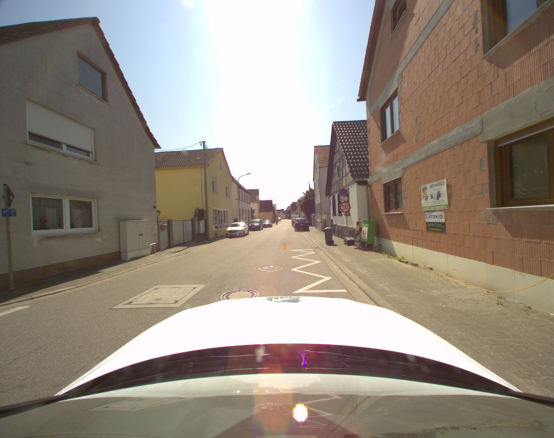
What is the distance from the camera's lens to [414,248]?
20.8 feet

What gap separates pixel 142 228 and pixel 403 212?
11248 mm

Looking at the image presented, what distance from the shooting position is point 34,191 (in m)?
6.12

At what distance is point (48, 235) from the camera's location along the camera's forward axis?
6.52 m

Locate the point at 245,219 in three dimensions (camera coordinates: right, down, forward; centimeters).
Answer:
(-589, 36, 3461)

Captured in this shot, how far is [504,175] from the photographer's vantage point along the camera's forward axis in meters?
3.72

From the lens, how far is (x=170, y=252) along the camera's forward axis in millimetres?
11454

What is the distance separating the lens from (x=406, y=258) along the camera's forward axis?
6.86 m

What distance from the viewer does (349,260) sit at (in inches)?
284

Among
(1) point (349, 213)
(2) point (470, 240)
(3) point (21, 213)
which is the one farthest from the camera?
(1) point (349, 213)

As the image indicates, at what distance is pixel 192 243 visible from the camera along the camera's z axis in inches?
591

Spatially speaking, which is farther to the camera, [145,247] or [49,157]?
[145,247]

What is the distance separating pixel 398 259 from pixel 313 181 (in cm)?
2347

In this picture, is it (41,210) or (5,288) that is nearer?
(5,288)

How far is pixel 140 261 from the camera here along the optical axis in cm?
901

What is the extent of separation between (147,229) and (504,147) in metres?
12.7

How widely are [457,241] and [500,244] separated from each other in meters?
1.00

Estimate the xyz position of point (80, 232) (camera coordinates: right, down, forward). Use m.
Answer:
(-7.28, 0.53, 7.54)

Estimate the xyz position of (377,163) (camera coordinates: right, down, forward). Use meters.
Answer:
(4.12, -2.26, 8.82)

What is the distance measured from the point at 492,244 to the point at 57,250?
37.5 ft

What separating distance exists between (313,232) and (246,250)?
11773 mm

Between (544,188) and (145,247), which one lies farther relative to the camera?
(145,247)

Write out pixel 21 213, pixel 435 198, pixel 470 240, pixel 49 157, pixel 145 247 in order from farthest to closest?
pixel 145 247, pixel 49 157, pixel 21 213, pixel 435 198, pixel 470 240
